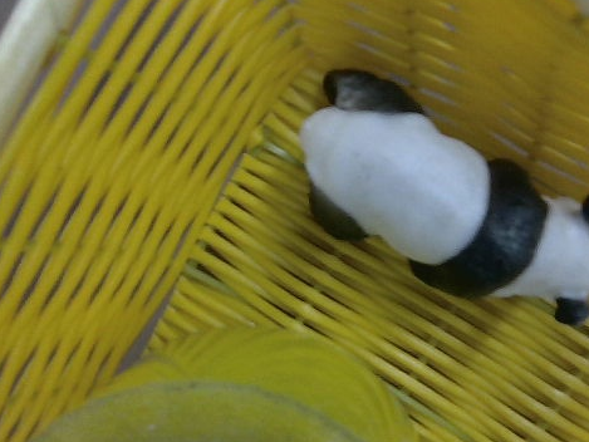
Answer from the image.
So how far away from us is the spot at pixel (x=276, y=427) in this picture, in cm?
15.6 cm.
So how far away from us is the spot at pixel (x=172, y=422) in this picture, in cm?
15.8 cm.
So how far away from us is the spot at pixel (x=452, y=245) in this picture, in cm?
15.9 cm.
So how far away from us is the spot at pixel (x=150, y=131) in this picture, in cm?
18.5 cm.
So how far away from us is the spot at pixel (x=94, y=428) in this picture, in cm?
16.2 cm.
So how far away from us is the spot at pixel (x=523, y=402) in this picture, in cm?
19.0 cm.
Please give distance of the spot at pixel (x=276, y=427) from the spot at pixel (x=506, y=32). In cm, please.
11.7 cm.
